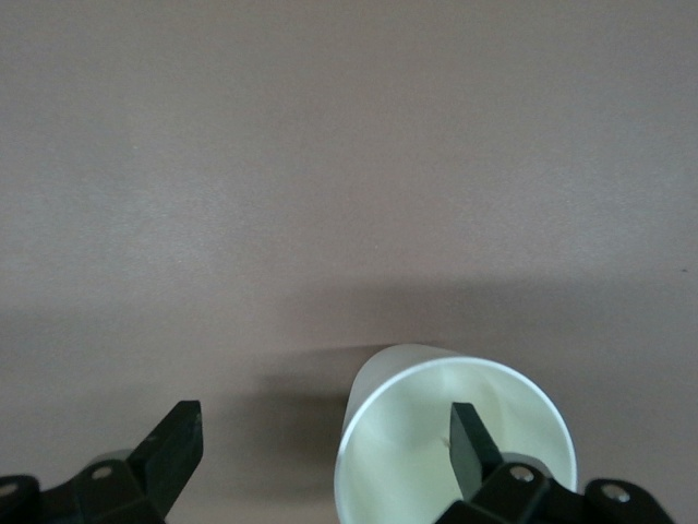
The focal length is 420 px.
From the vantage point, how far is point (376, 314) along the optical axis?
21.3cm

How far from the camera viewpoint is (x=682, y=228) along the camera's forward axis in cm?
22.3

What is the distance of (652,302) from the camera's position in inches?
8.73

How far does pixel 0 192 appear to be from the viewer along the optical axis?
0.663 feet

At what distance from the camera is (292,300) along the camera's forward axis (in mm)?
210

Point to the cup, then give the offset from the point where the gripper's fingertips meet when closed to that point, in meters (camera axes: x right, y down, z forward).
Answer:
[436, 437], offset (0.053, 0.024, 0.048)

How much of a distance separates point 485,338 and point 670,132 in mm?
148

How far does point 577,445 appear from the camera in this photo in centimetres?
21.9

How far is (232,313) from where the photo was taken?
0.684ft

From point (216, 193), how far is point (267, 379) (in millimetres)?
95

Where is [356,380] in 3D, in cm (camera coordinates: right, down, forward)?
(0.2, 5.5, 20.3)

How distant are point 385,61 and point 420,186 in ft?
0.22

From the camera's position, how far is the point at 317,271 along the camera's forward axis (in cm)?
21.1

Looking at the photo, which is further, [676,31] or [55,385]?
[676,31]

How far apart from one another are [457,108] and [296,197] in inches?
3.71

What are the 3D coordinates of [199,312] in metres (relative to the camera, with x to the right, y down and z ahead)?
(-0.075, 0.023, 0.207)

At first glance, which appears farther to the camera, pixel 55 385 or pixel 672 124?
pixel 672 124

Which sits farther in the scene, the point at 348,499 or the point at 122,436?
the point at 122,436
